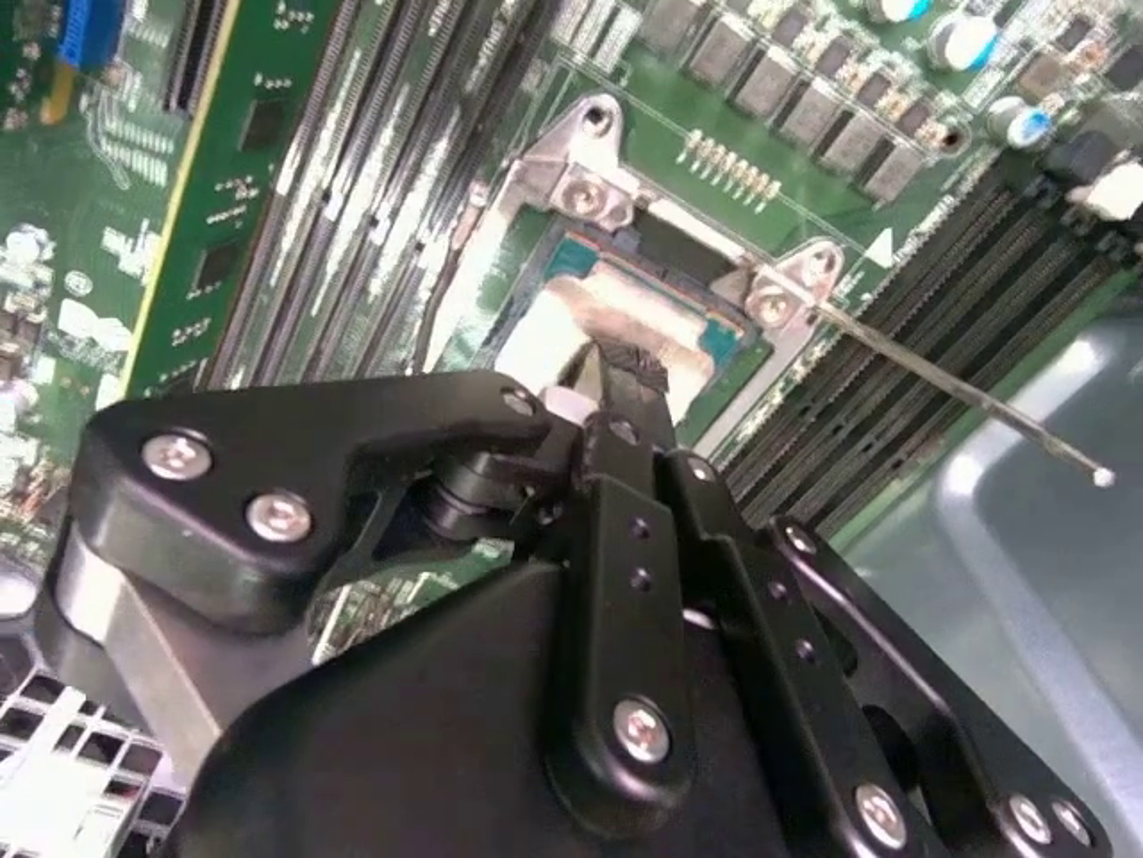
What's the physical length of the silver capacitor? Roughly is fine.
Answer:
It comes to about 1 cm.
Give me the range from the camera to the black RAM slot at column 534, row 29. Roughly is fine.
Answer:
I'd say 13 cm.
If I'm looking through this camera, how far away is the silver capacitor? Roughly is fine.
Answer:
I'd estimate 13 cm.
